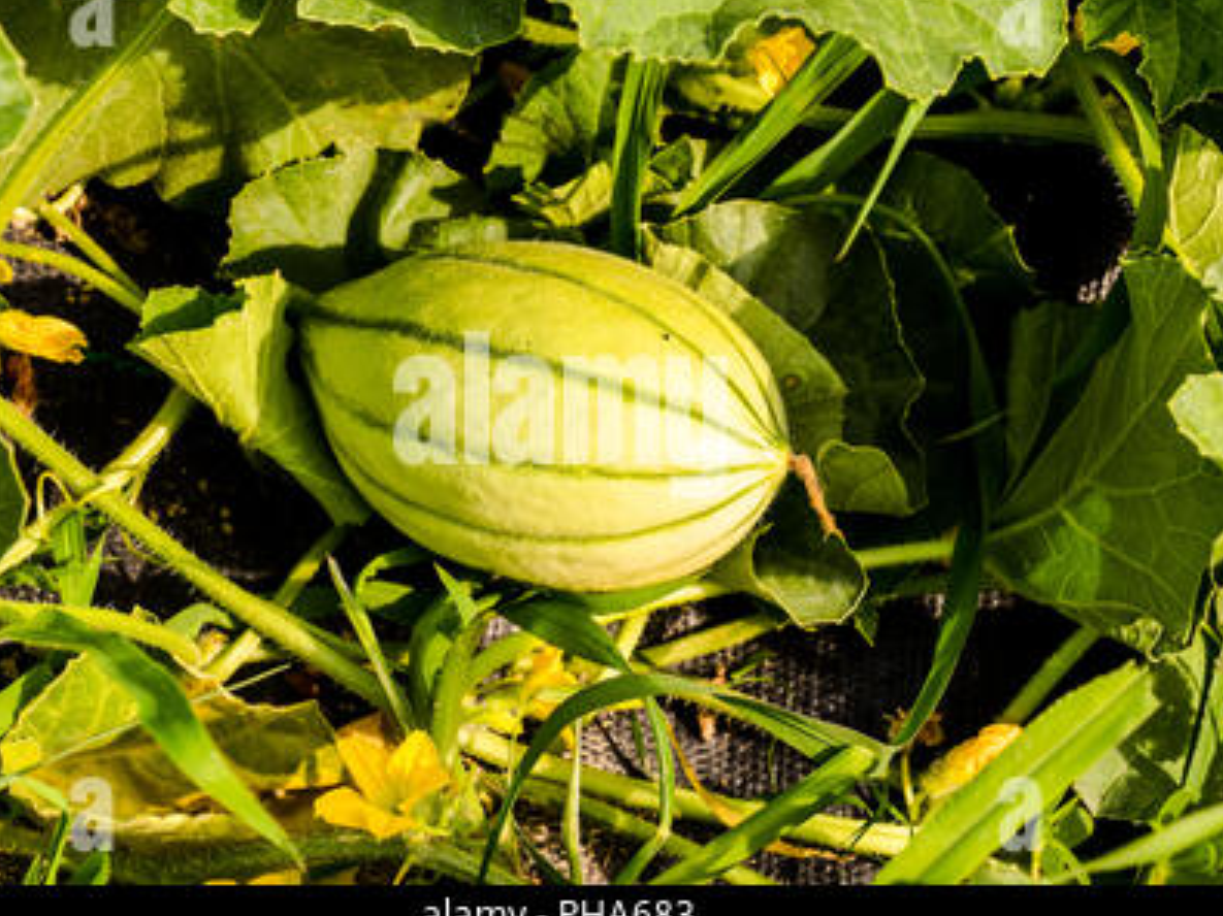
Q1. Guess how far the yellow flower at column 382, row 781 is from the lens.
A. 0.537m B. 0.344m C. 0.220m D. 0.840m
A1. D

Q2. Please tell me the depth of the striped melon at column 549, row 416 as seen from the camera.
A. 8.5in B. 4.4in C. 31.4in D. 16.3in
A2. C

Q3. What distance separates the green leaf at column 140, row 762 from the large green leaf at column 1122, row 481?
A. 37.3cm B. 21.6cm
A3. A

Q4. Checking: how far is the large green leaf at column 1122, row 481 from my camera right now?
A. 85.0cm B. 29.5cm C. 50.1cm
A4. A

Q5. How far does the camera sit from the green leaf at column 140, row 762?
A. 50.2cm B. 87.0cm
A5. B

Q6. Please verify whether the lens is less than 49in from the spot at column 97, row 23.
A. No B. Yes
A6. B

